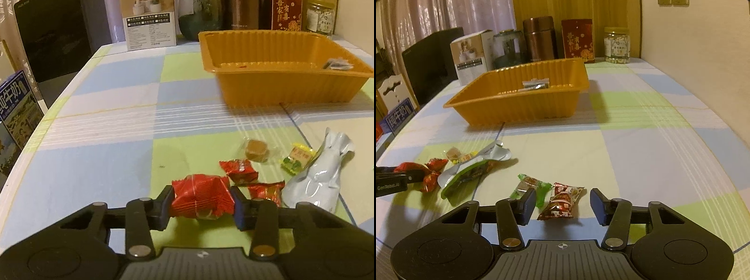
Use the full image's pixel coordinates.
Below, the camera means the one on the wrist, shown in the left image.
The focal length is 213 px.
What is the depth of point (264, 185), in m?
0.17
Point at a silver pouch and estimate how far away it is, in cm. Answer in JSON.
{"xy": [320, 175], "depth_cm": 16.6}
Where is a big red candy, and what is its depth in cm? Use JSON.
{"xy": [201, 198], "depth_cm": 13.5}
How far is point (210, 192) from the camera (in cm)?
13.8
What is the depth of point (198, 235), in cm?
15.3
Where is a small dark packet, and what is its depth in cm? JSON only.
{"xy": [337, 63], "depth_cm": 23.0}
